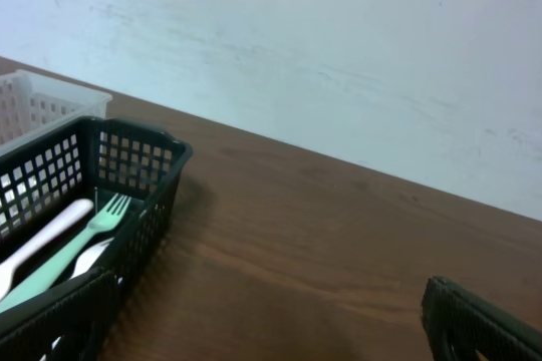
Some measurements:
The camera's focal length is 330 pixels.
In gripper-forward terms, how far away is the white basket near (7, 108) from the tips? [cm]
29.6
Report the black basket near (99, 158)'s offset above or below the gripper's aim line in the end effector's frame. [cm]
5.7 down
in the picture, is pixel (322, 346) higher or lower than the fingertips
lower
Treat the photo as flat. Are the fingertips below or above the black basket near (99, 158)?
below
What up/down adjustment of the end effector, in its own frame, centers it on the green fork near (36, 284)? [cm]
10.5 down
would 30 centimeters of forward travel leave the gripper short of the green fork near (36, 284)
no
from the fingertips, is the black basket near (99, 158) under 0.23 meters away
no
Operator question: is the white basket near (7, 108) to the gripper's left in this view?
yes
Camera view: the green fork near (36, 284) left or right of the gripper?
left
